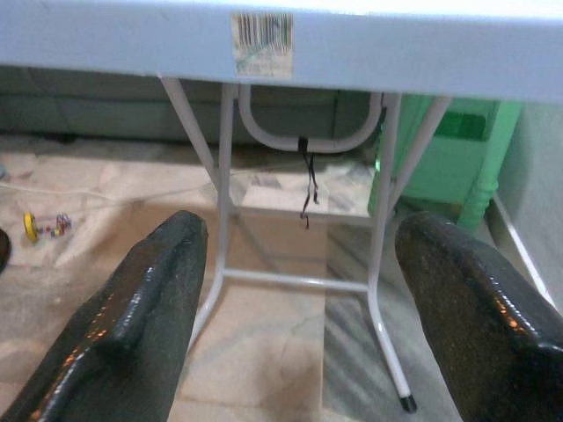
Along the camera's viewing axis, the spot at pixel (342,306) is eight hundred seventy-seven millimetres out.
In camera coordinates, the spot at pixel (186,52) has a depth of one hundred ninety-seven millimetres.
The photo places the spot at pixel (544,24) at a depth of one hundred sixty-one millimetres.
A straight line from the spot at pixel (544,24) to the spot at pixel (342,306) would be seven hundred eighty-eight millimetres long.
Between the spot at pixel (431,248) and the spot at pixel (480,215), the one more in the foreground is the spot at pixel (431,248).
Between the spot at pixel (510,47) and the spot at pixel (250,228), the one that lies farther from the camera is the spot at pixel (250,228).
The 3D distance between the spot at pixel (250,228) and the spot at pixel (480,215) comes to six hundred sixty-nine millimetres.
